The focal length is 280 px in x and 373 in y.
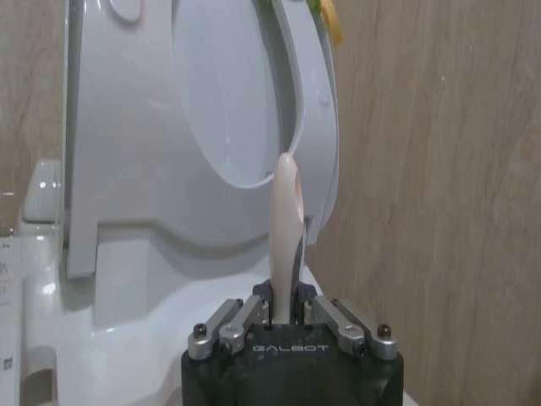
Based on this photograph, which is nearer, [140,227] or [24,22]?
[140,227]

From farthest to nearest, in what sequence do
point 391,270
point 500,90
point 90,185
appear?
point 391,270 > point 500,90 > point 90,185

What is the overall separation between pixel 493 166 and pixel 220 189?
0.58m

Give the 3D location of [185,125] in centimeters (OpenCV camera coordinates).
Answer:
(-9.6, -6.7, 30.2)

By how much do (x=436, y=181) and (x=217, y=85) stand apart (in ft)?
1.75

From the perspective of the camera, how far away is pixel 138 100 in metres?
0.27

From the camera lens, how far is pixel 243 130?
433 millimetres

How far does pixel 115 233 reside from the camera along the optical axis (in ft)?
0.93

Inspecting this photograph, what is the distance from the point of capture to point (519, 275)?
53.2 cm

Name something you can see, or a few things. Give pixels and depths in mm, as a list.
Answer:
- lid (220, 94): 413 mm

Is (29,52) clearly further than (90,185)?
Yes

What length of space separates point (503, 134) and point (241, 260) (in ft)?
1.86

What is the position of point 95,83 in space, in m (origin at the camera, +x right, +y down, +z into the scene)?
(-0.163, -0.086, 0.252)

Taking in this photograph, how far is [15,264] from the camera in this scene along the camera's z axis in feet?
0.93

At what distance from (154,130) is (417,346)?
0.69 metres

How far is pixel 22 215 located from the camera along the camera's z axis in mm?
368

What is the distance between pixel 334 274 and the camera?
843 millimetres

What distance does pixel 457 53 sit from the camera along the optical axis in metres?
0.61
